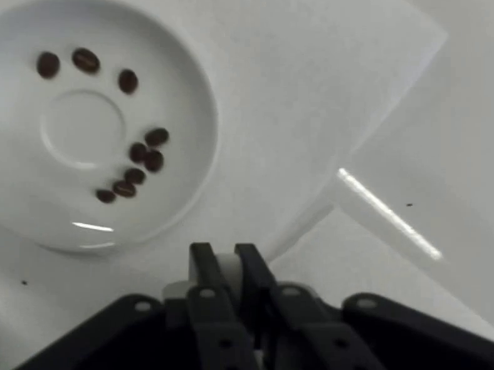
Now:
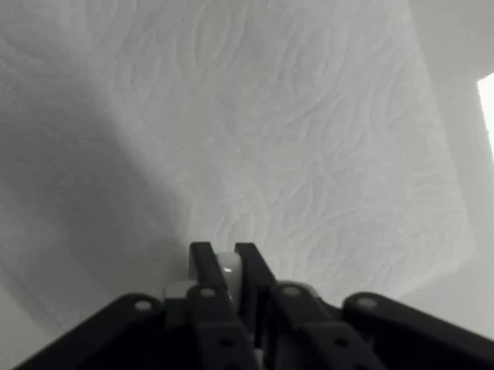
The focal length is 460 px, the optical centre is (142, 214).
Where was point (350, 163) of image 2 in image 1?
out of view
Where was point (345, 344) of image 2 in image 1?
on the gripper
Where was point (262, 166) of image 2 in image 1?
out of view
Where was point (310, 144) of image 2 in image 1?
out of view
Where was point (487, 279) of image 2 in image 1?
out of view
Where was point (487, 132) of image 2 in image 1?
out of view
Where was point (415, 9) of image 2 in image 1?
out of view
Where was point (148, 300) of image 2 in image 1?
on the gripper
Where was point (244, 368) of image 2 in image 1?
on the gripper
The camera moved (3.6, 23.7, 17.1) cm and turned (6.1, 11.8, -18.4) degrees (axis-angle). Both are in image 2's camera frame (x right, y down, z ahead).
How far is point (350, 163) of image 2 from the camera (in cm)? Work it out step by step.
Match in image 1: out of view, so can't triangulate
Depth ≈ 18.0 cm
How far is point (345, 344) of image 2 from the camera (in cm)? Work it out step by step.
Match in image 1: it moves with the camera, so can't triangulate
Depth ≈ 9.7 cm
